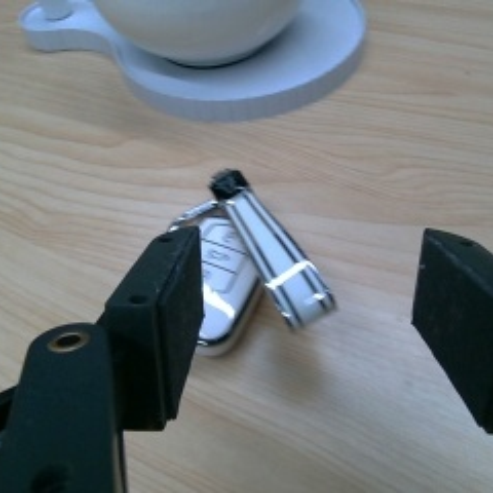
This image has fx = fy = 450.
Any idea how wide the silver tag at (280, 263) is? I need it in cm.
around 1.5 centimeters
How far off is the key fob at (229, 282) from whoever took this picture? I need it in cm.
around 17.7 centimeters
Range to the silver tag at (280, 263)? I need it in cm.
around 15.1 centimeters
